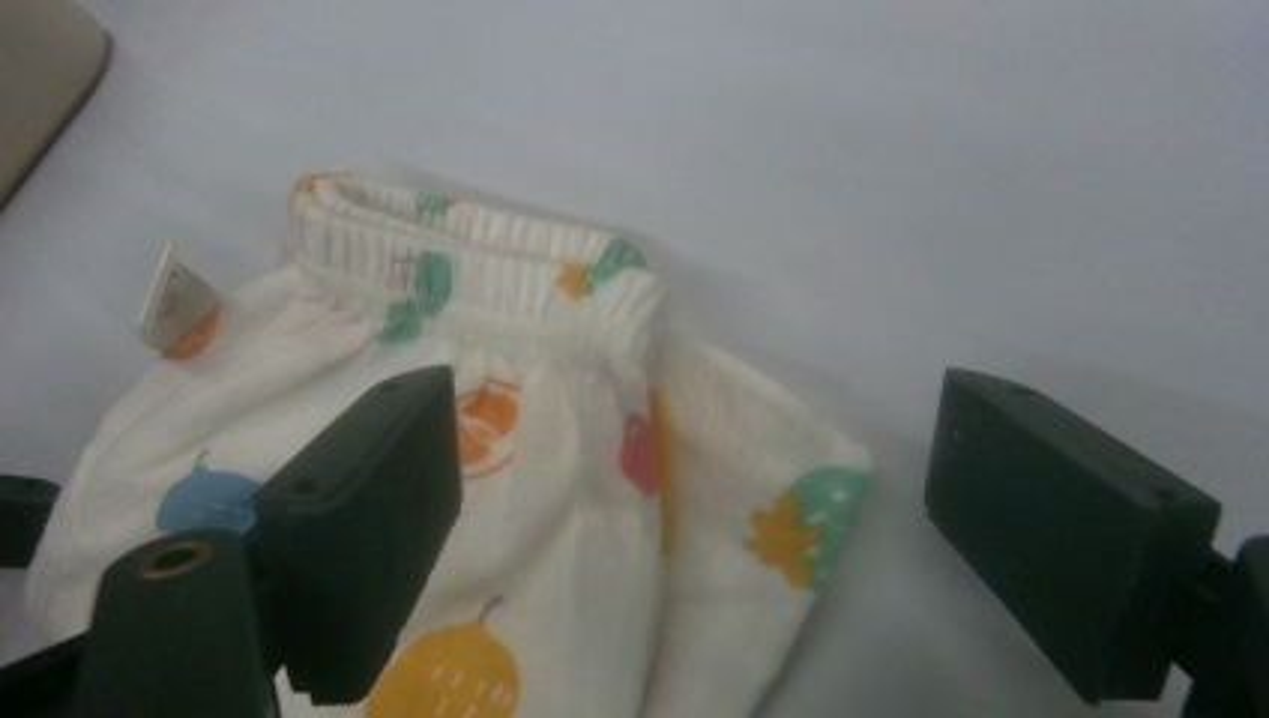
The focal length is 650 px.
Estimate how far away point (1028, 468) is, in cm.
7.4
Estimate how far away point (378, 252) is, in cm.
14.4
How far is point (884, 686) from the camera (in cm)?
10.9
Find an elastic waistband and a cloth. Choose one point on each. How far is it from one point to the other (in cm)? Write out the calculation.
Elastic waistband: at (516, 276), depth ≈ 13.4 cm
Cloth: at (662, 495), depth ≈ 11.4 cm
Offset in the image plane ≈ 5.0 cm
Depth offset = 13.4 − 11.4 = 2.0 cm
Total distance = √(offset in the image plane² + depth offset²) = √(5.0² + 2.0²) = 5.4 cm
